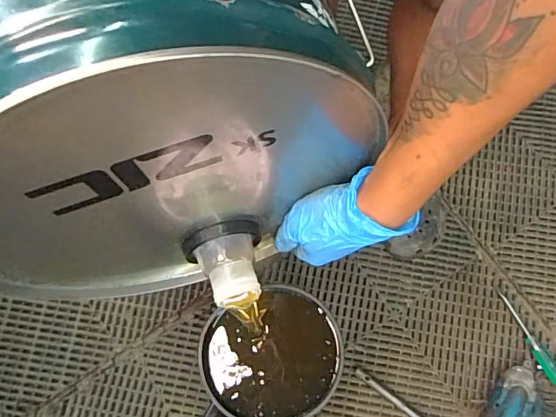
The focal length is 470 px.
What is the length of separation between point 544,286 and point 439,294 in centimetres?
19.3

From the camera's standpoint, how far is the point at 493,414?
67.3 cm

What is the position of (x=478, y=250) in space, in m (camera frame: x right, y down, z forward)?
(0.376, 0.079, 0.824)

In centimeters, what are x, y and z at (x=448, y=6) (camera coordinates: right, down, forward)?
(9.6, -11.2, 25.9)

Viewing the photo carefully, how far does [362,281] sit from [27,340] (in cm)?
59.1

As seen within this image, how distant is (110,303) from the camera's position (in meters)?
0.857

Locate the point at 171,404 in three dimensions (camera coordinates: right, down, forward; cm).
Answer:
(-17.5, 33.1, 78.8)

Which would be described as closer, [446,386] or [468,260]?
[446,386]

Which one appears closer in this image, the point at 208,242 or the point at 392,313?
the point at 208,242

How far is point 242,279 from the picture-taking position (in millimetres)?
397

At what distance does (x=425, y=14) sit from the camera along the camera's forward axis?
0.524m

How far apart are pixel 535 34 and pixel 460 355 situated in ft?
2.187

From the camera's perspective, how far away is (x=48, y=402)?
817 millimetres

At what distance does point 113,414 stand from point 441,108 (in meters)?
0.762

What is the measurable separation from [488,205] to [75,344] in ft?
2.583

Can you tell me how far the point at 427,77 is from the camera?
0.278 m

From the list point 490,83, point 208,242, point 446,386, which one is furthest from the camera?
point 446,386

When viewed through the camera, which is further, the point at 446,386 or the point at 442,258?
the point at 442,258

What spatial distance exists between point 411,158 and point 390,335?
55.6 cm

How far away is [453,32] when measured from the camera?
25.6 cm

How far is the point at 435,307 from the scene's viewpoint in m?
0.797

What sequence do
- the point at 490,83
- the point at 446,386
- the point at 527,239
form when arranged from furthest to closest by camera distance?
the point at 527,239, the point at 446,386, the point at 490,83

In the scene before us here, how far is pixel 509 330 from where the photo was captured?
0.759 meters
